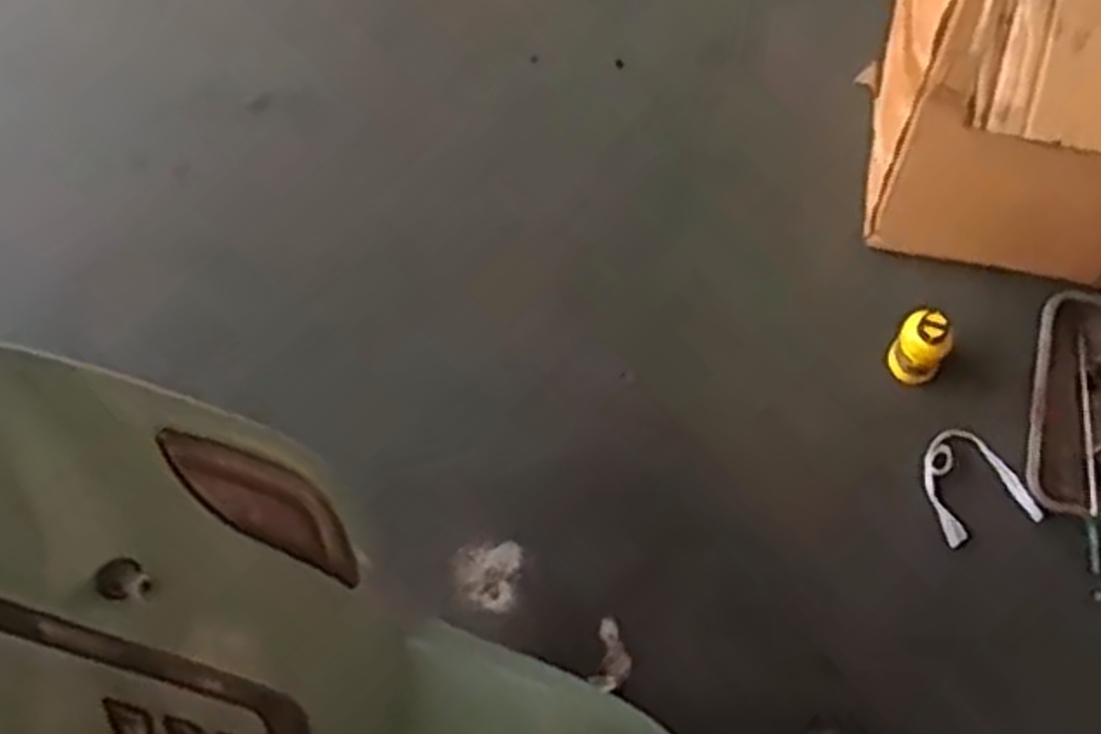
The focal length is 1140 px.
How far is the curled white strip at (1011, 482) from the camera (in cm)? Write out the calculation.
Opposite edges: (922, 453), (1045, 518)
Actual size ≈ 17.3 cm
Size in the image = √((1045 − 922)² + (518 − 453)²) = 139 px
Depth = focal length × actual size ÷ size in the image = 1140 × 17.3 ÷ 139 = 141.9 cm
